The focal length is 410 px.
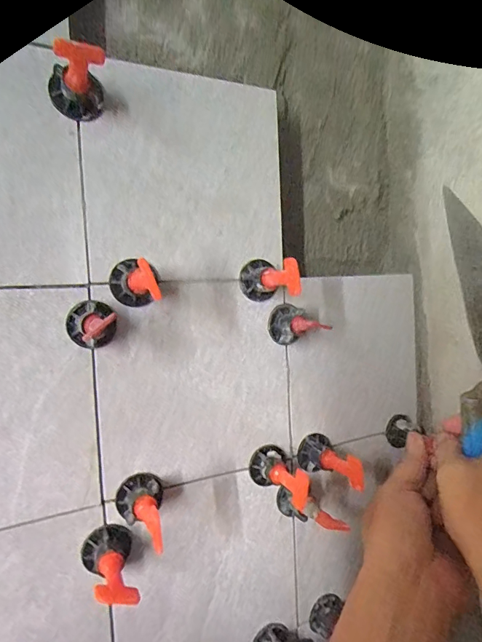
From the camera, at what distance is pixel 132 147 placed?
0.281 metres

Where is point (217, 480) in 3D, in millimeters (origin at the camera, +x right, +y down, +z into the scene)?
(-18, 122, 315)

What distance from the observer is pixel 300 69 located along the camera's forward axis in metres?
0.374

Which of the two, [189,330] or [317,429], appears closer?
[189,330]

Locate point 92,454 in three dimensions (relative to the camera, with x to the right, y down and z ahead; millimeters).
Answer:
(-99, 89, 275)

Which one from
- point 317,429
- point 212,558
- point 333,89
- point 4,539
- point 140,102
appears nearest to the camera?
point 4,539

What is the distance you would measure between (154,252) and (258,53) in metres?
0.209

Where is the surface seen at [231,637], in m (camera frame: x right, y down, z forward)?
(-0.007, 0.251, 0.325)

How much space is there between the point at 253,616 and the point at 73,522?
17.1 centimetres

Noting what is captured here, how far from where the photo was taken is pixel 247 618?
330 mm

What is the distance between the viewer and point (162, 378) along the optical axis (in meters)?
0.293

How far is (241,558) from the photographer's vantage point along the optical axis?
325 mm

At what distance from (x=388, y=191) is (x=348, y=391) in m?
0.211

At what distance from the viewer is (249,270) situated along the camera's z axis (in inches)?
12.58

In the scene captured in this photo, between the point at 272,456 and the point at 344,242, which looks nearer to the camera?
the point at 272,456

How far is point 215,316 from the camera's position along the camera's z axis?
0.310 meters

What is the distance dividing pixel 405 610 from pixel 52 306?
29.5 centimetres

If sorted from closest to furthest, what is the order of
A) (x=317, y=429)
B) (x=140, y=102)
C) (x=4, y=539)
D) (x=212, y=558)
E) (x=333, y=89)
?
(x=4, y=539), (x=140, y=102), (x=212, y=558), (x=317, y=429), (x=333, y=89)

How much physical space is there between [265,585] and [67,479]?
18.7 cm

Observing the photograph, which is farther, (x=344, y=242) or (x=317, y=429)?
(x=344, y=242)

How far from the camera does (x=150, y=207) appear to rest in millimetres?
286

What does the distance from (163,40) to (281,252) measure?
0.183 m

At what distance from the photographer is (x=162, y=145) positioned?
29.0cm
